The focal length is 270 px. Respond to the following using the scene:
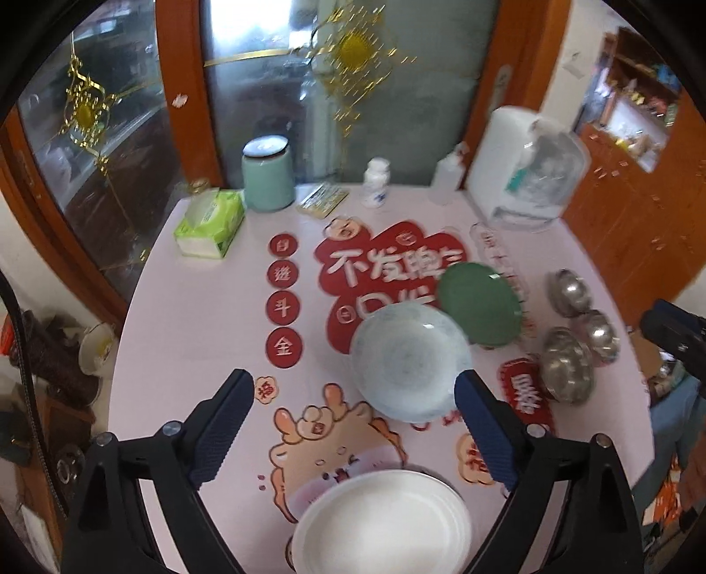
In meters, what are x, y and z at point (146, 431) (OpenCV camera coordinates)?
(-0.310, 0.199, 0.287)

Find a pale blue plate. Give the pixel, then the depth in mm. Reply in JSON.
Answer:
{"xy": [411, 367], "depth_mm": 381}

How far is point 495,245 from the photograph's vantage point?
0.551 m

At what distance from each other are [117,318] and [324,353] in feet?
3.034

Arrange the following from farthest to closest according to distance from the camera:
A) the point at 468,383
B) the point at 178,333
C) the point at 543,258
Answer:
the point at 543,258, the point at 178,333, the point at 468,383

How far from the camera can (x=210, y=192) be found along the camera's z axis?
449mm

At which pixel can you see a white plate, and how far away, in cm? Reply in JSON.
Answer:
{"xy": [382, 523], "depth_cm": 25.6}

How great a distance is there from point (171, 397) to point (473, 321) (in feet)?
1.650

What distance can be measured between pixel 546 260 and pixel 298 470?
27.04 inches

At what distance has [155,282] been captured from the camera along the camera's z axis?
0.430m

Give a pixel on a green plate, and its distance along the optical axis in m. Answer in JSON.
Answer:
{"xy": [479, 303], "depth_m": 0.454}

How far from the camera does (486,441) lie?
0.076m

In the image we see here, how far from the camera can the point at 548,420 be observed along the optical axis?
0.340 m

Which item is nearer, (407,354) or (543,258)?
(407,354)

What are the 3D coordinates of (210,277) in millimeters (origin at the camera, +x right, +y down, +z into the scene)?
(-255, -39, 444)

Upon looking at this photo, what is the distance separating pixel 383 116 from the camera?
51.7cm

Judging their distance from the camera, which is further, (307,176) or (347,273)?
(307,176)

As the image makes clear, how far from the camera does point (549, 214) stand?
525mm

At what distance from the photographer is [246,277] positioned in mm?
450

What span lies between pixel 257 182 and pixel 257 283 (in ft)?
0.685
